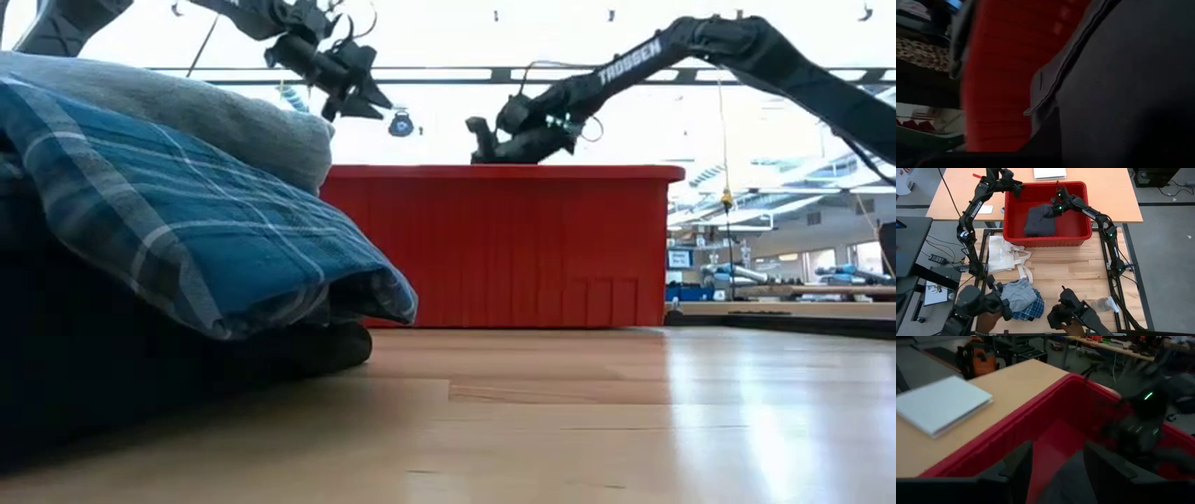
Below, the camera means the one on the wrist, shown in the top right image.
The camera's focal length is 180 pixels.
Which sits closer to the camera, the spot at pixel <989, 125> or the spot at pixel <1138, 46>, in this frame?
the spot at pixel <1138, 46>
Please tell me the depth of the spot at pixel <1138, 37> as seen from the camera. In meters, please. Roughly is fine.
0.08 m
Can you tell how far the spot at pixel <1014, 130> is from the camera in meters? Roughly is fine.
0.29 m
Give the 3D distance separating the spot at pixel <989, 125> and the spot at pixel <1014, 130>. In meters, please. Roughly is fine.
0.04 m
